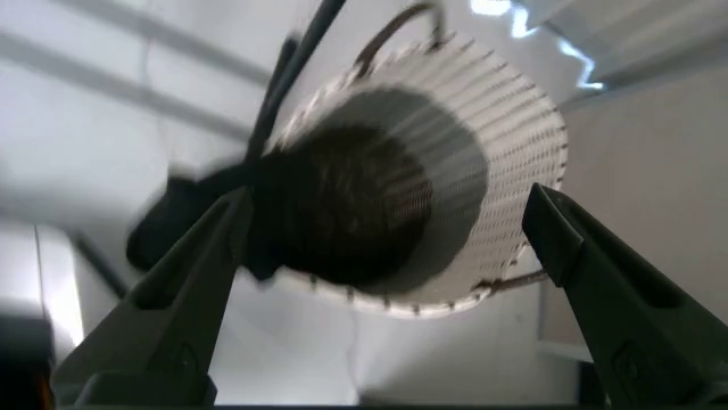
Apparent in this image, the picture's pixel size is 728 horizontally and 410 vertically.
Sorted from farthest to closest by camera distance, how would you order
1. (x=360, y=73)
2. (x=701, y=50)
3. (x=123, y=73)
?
(x=701, y=50), (x=123, y=73), (x=360, y=73)

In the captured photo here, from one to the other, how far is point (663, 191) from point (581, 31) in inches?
25.77

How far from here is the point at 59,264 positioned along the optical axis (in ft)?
2.066

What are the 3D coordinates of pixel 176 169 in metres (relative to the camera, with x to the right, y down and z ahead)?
(-0.367, -0.074, 0.728)

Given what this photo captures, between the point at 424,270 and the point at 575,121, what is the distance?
923mm

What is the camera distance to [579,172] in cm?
114.5

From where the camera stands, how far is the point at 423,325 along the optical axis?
935 millimetres

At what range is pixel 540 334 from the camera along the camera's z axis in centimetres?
109.8

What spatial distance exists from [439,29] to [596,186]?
2.908 feet

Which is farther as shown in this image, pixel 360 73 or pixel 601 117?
pixel 601 117

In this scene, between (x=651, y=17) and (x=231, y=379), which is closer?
(x=231, y=379)

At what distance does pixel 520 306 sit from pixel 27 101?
1239mm

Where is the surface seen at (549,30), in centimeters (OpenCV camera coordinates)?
(67.4, -63.1, 130.6)

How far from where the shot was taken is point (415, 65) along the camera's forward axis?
54.0 cm

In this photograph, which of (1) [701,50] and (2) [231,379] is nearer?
(2) [231,379]

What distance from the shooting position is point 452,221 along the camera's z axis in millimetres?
706

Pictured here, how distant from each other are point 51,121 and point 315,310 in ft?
2.007

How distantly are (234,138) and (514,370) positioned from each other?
0.974 m

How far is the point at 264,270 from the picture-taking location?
350 millimetres

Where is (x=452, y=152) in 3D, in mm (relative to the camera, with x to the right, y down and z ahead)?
(183, -110, 748)

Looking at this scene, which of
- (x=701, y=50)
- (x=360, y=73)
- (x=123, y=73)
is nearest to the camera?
(x=360, y=73)

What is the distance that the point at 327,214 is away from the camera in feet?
2.753

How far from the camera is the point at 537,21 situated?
1.214m
